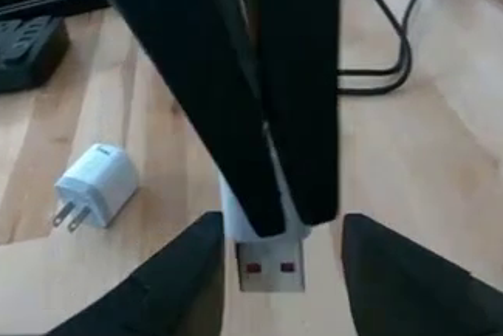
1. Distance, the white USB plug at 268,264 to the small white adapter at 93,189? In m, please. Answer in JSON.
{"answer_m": 0.225}
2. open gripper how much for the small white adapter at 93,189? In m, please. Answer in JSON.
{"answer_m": 0.041}
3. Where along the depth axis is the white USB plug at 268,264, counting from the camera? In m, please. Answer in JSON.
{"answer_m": 0.083}
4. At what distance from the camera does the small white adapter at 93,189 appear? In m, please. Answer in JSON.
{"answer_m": 0.290}
